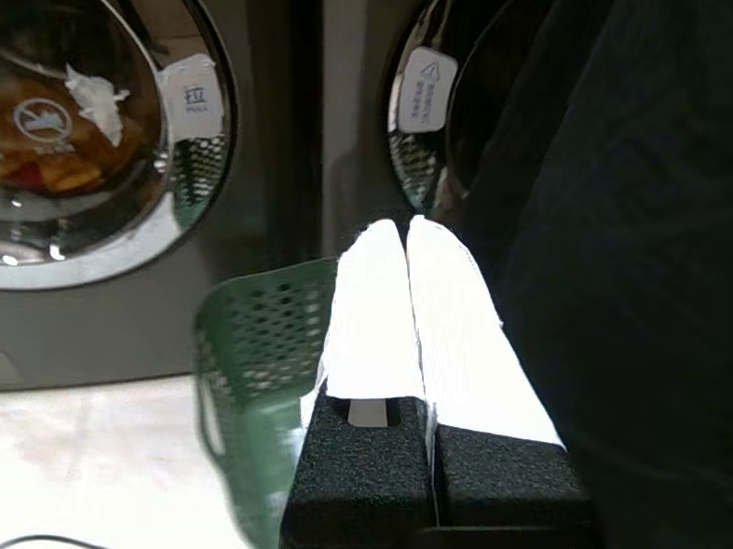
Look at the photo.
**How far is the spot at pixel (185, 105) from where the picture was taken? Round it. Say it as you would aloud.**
sixty-five centimetres

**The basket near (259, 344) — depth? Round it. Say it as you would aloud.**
ninety-four centimetres

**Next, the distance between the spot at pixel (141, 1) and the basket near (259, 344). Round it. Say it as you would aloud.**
fifty-three centimetres

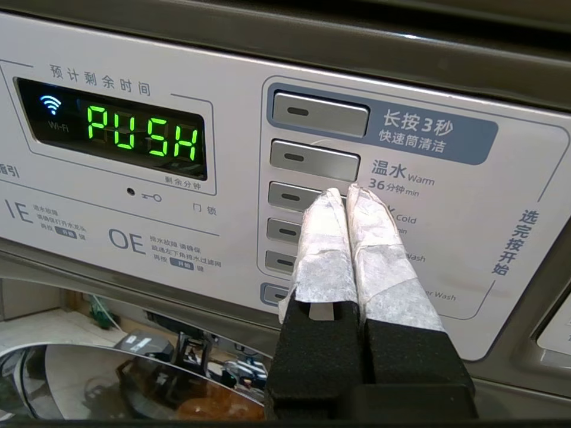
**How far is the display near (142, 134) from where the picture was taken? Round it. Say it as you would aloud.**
fourteen centimetres

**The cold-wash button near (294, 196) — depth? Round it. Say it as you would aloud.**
thirteen centimetres

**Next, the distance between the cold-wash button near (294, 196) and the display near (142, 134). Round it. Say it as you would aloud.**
six centimetres

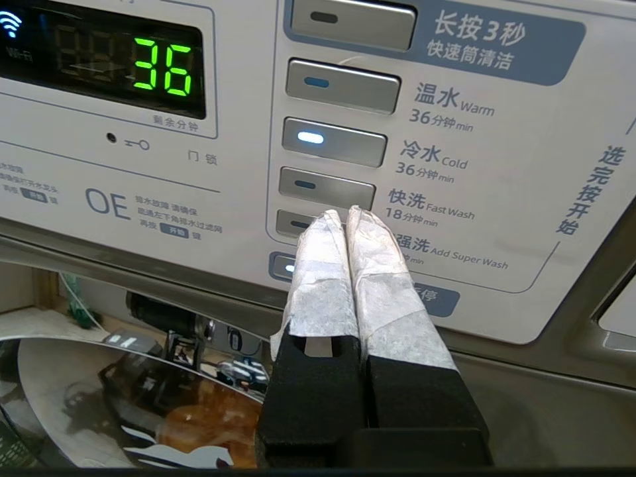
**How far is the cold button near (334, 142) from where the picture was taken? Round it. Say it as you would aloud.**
twelve centimetres

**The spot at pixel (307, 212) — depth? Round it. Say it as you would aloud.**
fourteen centimetres

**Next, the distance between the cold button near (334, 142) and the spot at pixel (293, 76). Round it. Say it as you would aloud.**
two centimetres

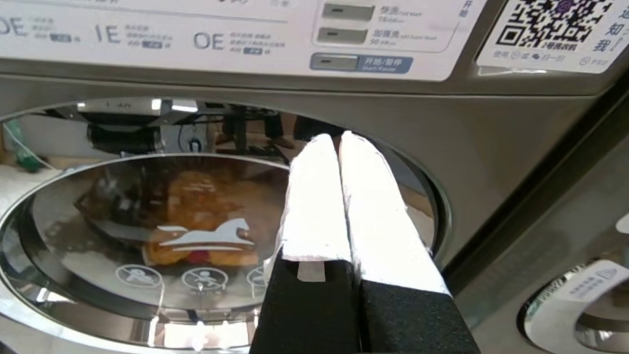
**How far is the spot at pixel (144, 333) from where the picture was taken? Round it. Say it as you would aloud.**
sixty-one centimetres

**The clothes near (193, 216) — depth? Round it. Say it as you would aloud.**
forty-two centimetres

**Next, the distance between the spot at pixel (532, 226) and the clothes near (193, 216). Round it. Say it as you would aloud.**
thirty-eight centimetres

